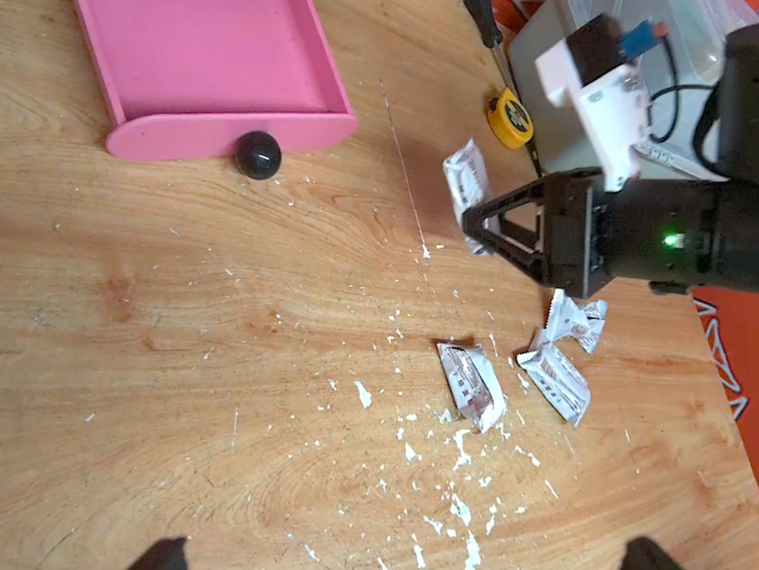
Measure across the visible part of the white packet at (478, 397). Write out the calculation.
Actual span ≈ 6.6 cm
Opposite edges: (458, 346), (491, 428)
Span in the image = √((491 − 458)² + (428 − 346)²) = 88 px
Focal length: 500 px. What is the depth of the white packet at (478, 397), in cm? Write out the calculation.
Depth = focal length × actual span / span in the image = 500 × 6.6 / 88 = 37.5 cm
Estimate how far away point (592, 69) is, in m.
0.291
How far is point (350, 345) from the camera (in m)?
0.359
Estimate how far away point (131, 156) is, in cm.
30.3
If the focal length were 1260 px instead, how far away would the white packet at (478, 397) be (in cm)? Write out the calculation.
Depth = focal length × actual span / span in the image = 1260 × 6.6 / 88 = 94.5 cm
